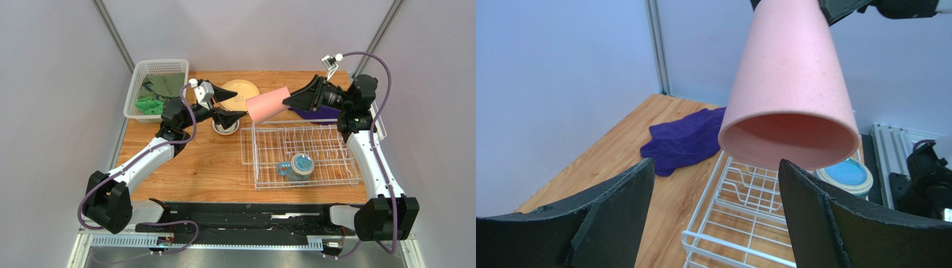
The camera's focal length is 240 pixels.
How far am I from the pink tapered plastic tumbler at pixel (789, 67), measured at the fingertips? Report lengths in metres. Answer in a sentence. I'd put it at 0.073 metres.
